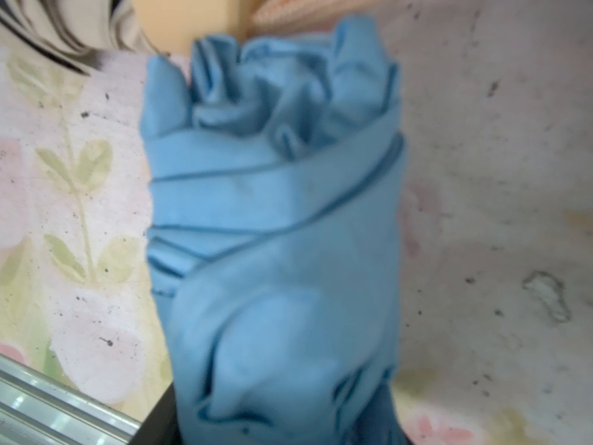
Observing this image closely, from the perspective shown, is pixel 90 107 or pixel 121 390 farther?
pixel 121 390

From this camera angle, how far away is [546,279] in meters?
0.090

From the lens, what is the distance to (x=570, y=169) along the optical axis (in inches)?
3.17

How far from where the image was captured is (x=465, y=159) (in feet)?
0.271

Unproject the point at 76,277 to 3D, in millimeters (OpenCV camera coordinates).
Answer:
(-106, 25, 117)

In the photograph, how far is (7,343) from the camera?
0.140m

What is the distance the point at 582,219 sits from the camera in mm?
84

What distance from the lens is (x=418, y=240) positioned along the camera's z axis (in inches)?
3.59

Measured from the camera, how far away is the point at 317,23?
64 mm

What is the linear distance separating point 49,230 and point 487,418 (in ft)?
0.633

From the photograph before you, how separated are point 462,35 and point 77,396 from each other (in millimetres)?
232

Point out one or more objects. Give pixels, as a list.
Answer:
- umbrella (274, 233)

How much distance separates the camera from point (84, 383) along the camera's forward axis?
0.139m

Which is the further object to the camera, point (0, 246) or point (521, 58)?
point (0, 246)

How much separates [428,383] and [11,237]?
0.194 m

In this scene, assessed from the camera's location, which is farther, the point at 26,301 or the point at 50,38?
the point at 26,301

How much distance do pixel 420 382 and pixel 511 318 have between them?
1.44 inches

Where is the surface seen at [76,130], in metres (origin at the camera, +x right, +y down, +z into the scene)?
(-0.086, -0.033, 0.094)
